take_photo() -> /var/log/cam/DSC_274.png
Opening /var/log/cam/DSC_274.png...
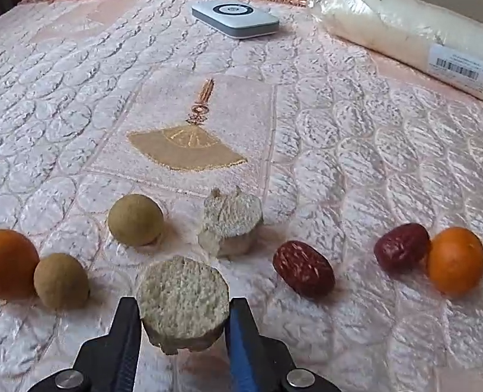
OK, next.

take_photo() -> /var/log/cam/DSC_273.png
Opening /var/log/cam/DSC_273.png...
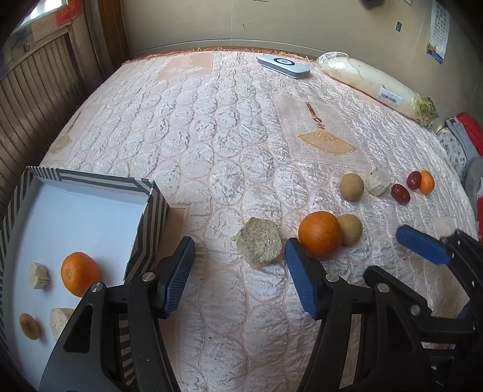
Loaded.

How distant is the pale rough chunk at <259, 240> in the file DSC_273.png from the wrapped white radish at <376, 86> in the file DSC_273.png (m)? 0.382
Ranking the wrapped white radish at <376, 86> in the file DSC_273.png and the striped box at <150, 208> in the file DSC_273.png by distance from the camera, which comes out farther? wrapped white radish
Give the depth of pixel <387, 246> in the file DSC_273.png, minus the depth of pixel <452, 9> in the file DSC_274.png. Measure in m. -0.418
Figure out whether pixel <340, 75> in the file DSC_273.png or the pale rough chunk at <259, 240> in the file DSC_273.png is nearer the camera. pale rough chunk at <259, 240> in the file DSC_273.png
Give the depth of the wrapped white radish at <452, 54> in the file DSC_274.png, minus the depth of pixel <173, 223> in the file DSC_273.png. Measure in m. 0.136
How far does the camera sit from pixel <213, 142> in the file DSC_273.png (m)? 0.177
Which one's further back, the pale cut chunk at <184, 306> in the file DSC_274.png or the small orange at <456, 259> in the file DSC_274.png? small orange
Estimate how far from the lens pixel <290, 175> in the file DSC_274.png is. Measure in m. 0.205
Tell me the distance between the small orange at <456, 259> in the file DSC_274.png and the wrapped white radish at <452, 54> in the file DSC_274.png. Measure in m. 0.218
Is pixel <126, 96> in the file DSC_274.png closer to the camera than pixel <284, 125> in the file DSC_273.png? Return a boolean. False
